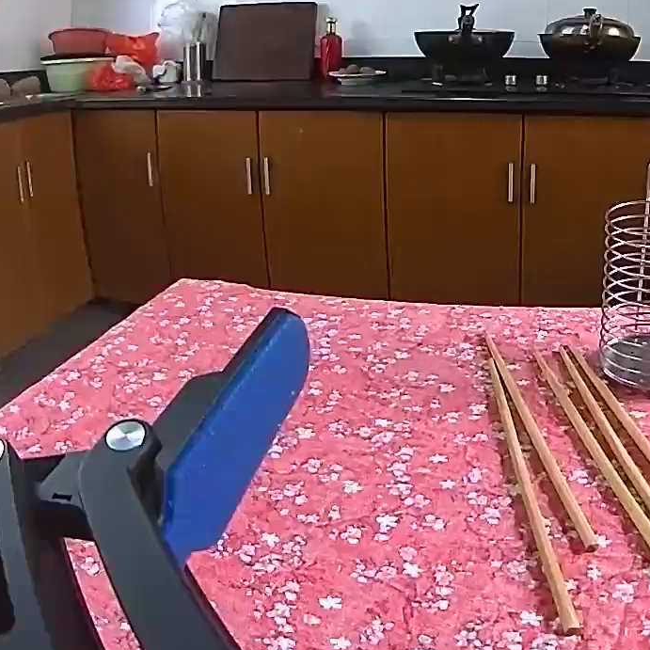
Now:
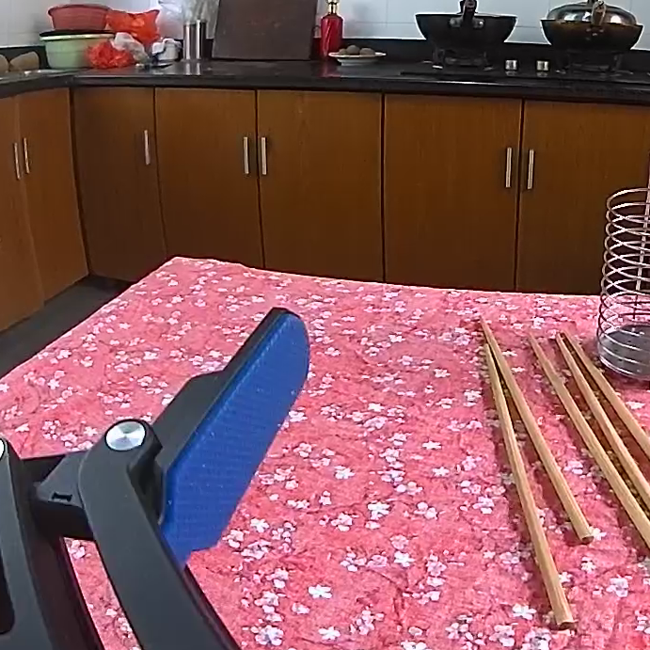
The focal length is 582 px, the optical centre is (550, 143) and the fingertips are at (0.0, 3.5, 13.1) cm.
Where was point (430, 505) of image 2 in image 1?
[437, 517]
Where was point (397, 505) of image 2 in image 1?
[405, 518]
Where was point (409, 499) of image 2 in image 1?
[417, 512]
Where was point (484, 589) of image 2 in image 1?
[492, 597]
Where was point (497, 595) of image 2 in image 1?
[504, 603]
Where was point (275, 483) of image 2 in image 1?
[284, 499]
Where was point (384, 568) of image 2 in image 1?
[393, 579]
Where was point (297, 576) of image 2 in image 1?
[308, 588]
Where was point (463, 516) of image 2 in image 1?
[469, 527]
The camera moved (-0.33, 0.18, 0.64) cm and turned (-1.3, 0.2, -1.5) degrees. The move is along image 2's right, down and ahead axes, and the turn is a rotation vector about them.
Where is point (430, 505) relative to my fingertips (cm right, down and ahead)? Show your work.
Same point in image 1: (437, 517)
Lens distortion: too large to triangulate
Depth by eye ≈ 26.0 cm
Right of the camera ≈ -6.4 cm
Down from the camera ≈ 19.2 cm
From the fingertips = (right, down, depth) - fingertips = (-6.4, 19.2, 26.0) - (0.0, 3.5, 13.1) = (-6.4, 15.7, 12.9) cm
Is that point where the fingertips would close? no
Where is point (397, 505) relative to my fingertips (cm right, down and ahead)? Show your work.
Same point in image 1: (405, 518)
Lens distortion: too large to triangulate
Depth by eye ≈ 25.7 cm
Right of the camera ≈ -8.1 cm
Down from the camera ≈ 19.2 cm
From the fingertips = (right, down, depth) - fingertips = (-8.1, 19.2, 25.7) - (0.0, 3.5, 13.1) = (-8.1, 15.7, 12.6) cm
Is that point where the fingertips would close? no
